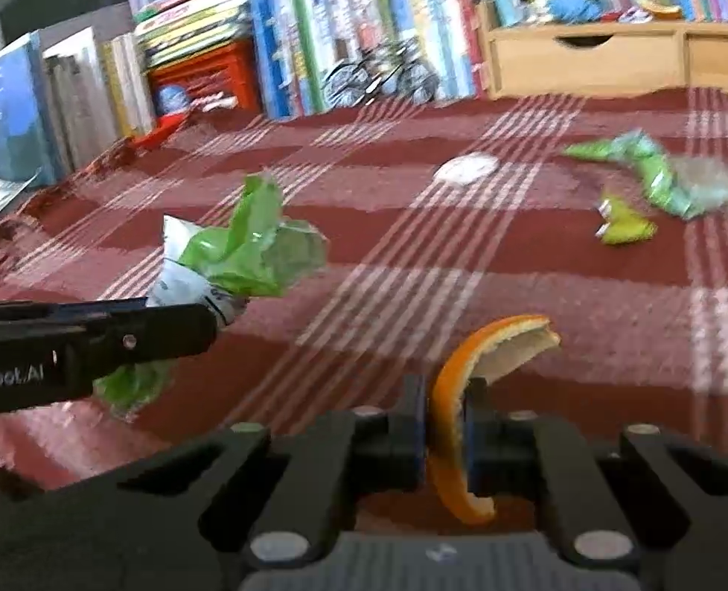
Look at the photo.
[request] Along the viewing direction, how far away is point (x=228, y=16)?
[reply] 77.2 centimeters.
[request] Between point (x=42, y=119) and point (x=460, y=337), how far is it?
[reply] 70.4 centimeters.
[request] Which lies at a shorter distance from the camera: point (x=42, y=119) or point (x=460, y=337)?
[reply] Point (x=460, y=337).
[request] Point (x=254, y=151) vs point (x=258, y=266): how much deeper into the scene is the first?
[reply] 46.2 centimeters.
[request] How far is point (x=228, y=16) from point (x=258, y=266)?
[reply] 73.0 centimeters.
